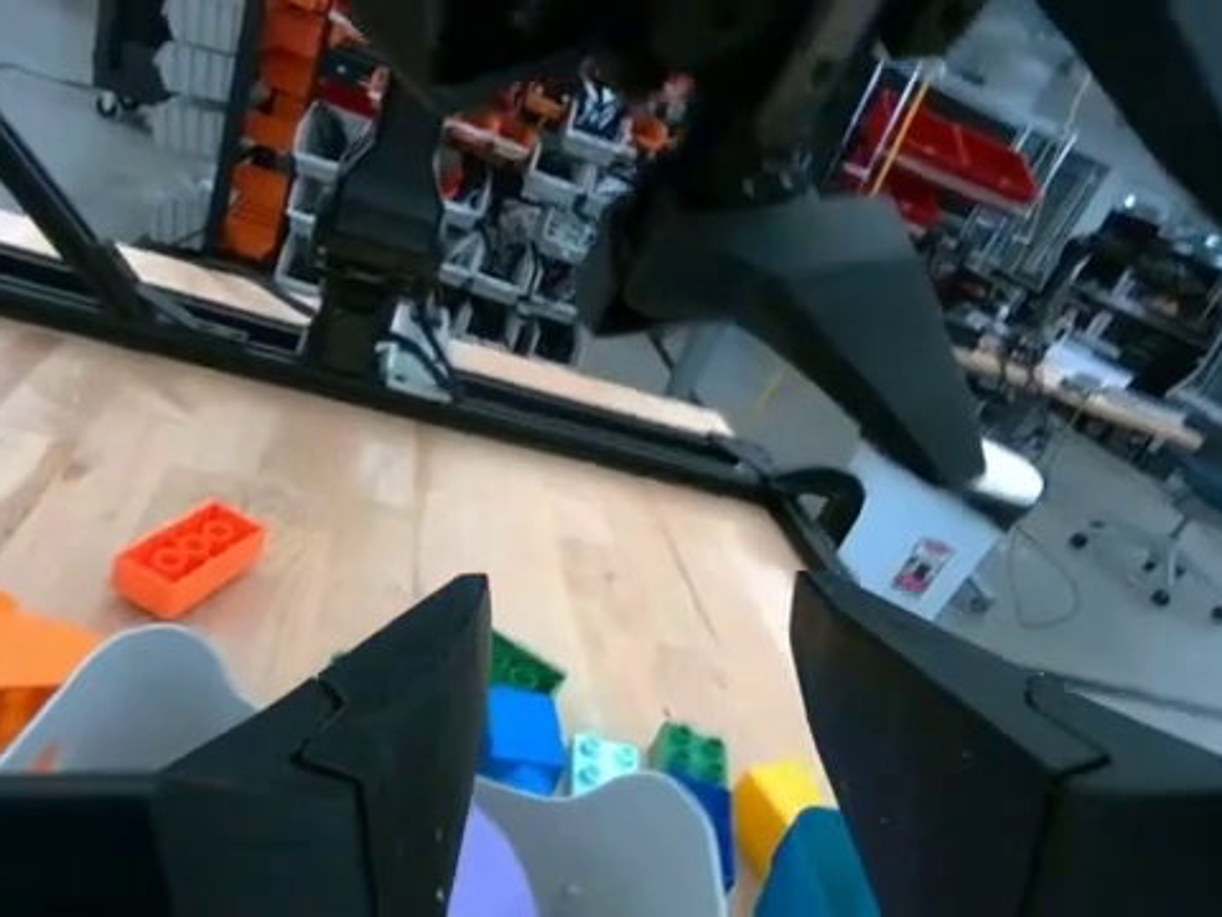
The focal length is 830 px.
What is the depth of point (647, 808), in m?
0.272
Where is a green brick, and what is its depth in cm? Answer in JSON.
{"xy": [688, 752], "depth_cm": 37.1}
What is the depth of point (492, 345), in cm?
230.2
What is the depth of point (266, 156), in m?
2.377
